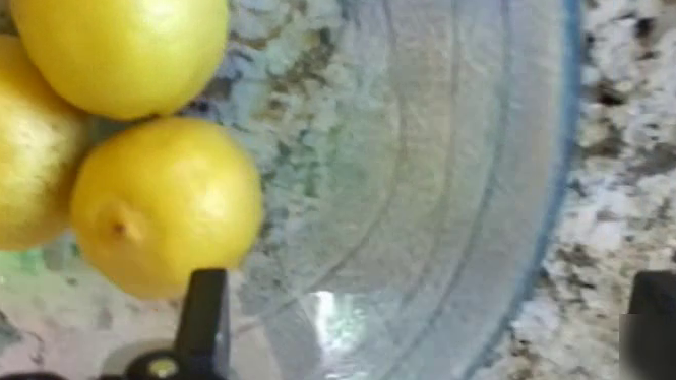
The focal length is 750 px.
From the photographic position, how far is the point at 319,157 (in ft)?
0.899

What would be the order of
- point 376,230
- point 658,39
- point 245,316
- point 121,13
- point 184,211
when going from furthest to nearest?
point 245,316 → point 658,39 → point 376,230 → point 184,211 → point 121,13

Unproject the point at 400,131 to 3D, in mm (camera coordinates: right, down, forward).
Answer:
(18, -17, 222)

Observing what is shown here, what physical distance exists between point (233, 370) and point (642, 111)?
0.567 feet

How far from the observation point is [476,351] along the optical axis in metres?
0.196

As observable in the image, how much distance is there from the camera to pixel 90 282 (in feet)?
0.982

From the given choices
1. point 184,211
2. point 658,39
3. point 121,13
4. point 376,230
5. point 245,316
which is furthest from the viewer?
point 245,316

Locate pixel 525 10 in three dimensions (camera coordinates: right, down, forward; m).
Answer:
(0.039, -0.038, 0.164)

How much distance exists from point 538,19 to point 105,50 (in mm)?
100

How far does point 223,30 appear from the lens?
0.670 ft

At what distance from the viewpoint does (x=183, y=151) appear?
201 mm

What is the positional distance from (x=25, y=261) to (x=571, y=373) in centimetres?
24.0

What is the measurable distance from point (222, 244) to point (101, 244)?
34 millimetres

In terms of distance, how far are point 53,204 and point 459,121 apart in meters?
0.118

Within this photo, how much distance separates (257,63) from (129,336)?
0.439 ft

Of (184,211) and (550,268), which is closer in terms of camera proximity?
(184,211)

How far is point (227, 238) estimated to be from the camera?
0.208 meters

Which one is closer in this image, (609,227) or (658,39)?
(658,39)

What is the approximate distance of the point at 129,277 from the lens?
0.685 ft

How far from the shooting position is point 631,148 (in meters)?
0.281

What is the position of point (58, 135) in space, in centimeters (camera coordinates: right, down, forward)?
(-7.9, -1.5, 20.7)

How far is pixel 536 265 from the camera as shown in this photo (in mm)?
181

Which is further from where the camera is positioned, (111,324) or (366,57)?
(111,324)
